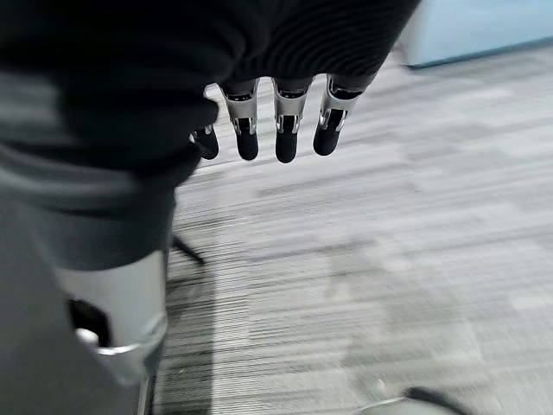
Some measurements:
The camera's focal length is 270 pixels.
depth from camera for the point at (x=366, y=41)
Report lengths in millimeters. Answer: 77 millimeters
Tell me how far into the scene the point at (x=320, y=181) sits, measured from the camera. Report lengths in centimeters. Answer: 79.3 centimeters
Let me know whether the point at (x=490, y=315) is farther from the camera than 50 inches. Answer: No
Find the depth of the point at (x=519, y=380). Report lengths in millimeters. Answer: 491 millimeters
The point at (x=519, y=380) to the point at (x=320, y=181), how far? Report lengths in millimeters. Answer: 587 millimeters
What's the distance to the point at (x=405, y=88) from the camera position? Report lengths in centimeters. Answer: 88.5 centimeters
